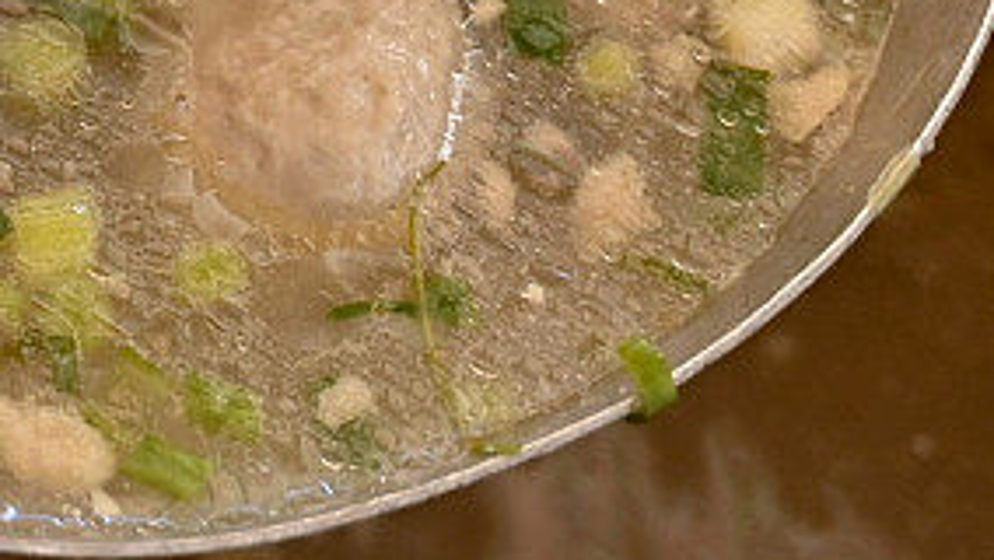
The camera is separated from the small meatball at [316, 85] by 288 millimetres.
